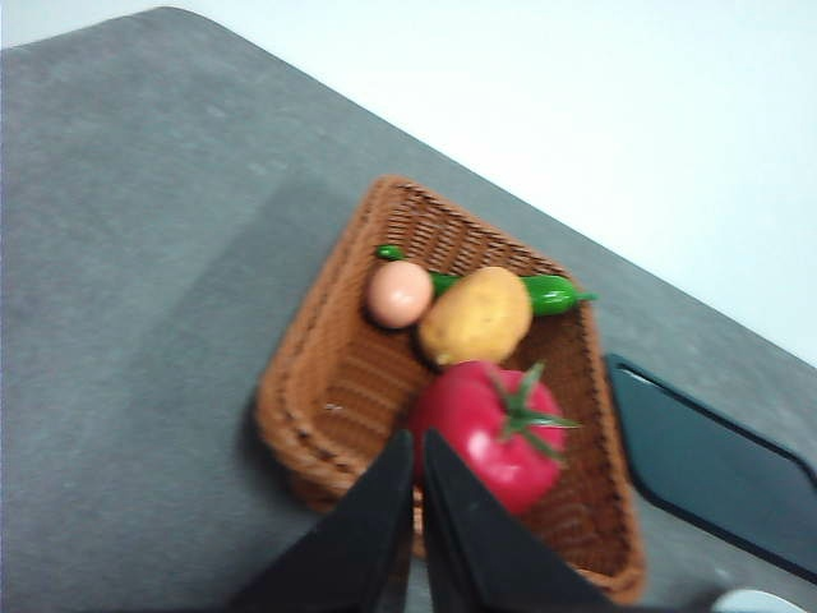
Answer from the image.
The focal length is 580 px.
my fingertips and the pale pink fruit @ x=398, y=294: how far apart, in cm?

Approx. 24.4 centimeters

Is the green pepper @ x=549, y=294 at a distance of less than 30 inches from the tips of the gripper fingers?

Yes

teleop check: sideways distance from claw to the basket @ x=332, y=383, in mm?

Left 49 millimeters

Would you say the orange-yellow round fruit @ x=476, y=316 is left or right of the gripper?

Right

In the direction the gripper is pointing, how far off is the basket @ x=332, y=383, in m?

Approx. 0.187 meters

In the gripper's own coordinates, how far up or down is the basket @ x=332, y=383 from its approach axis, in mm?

Down 84 millimeters

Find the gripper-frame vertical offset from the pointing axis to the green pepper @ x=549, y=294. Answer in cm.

Down 7.2 centimeters

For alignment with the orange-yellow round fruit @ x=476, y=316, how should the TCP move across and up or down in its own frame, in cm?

Right 3.4 centimeters; down 5.7 centimeters

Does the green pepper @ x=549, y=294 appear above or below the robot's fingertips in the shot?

Above

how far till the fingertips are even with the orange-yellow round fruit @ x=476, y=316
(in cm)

Approx. 22.1 centimeters

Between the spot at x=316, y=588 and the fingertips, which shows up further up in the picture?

The fingertips

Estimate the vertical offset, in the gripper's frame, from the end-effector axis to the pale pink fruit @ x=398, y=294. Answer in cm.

Down 4.9 centimeters

